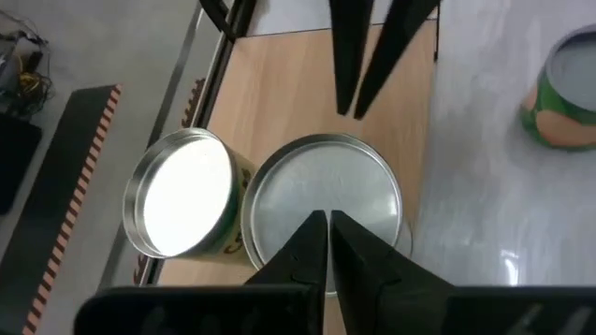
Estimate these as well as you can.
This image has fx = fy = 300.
what depth is the spot at x=164, y=93 at
Measure in centimeters. Answer in a sentence.
In this image, the depth of the spot at x=164, y=93 is roughly 177.5 cm.
Does the light wooden shelf board at x=280, y=84 lie beyond 12 cm of the camera?
yes
Is the spot at x=252, y=42 at a shallower depth than the spot at x=171, y=40?
yes
Depth estimate for the spot at x=32, y=285, please. Measure in centimeters. Answer in a sentence.
The camera's distance to the spot at x=32, y=285 comes out to 157.0 cm.
